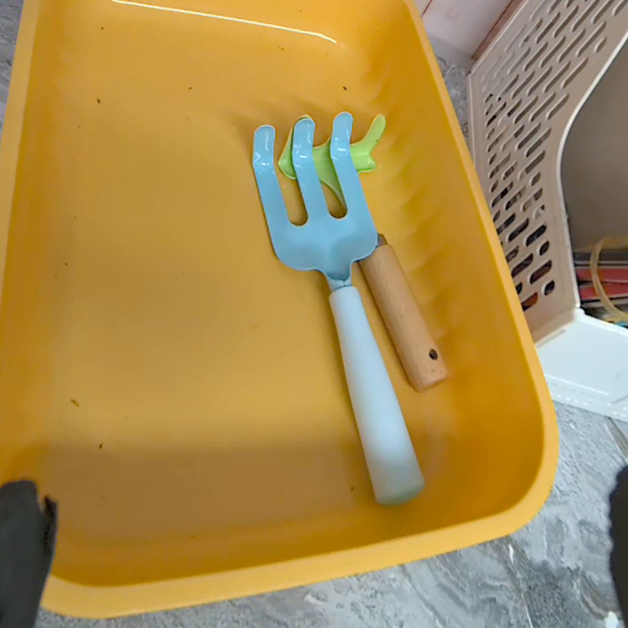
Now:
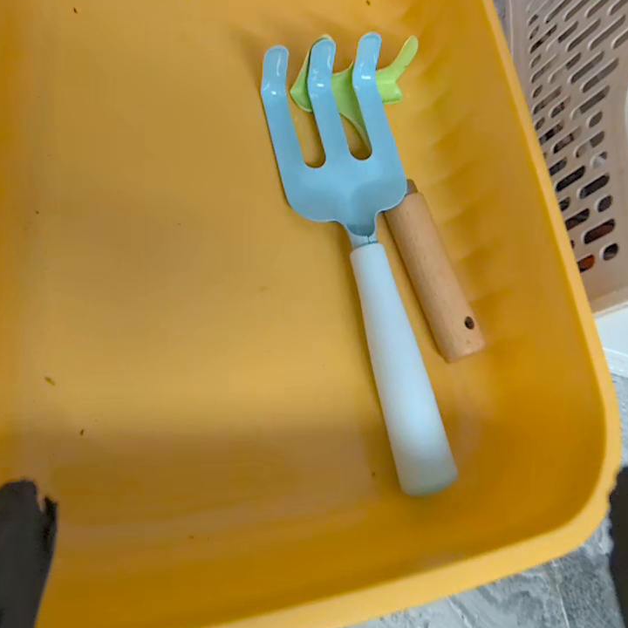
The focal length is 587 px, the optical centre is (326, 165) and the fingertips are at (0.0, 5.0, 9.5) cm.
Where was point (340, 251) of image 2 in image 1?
[321, 294]
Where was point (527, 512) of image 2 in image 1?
[482, 507]
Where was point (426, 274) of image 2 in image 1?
[395, 313]
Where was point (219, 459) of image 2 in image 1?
[216, 470]
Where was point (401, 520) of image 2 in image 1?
[374, 523]
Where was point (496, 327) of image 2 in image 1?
[457, 359]
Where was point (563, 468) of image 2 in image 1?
[512, 470]
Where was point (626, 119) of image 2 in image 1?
[558, 176]
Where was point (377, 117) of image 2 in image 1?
[351, 182]
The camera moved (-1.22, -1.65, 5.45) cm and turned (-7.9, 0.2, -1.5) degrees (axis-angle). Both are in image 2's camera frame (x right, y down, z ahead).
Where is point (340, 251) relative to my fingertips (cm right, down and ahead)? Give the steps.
In image 1: (321, 294)
Lens distortion: small, but non-square pixels can throw off triangulation
Depth ≈ 29.4 cm
Right of the camera ≈ 0.7 cm
Down from the camera ≈ 4.0 cm
Offset = (right, down, depth) - fingertips = (0.7, 4.0, 29.4) - (0.0, 5.0, 9.5) = (0.7, -1.0, 19.9) cm
Would closing now pinch that exact spot? no
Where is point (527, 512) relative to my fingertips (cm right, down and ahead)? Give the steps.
In image 1: (482, 507)
Lens distortion: small
Corrected for the turn = (482, 507) rotated by (7.9, -0.2, 1.5) degrees = (462, 409)
Parallax in y = 409 - 512 = -103 px
Pixels from centre = 409 - 165 = 244 px
Depth = (focal length × move down - pixels from centre × move ahead) / parallax = (587 × (-1.65) - 244 × 5.45) / (-103) = (-968.55 - 1329.8) / (-103) = -2298.35 / (-103) = 22.3 cm
Right of the camera ≈ 7.7 cm
Down from the camera ≈ 12.3 cm
Offset = (right, down, depth) - fingertips = (7.7, 12.3, 22.3) - (0.0, 5.0, 9.5) = (7.7, 7.3, 12.8) cm
Would closing now pinch that exact spot? no
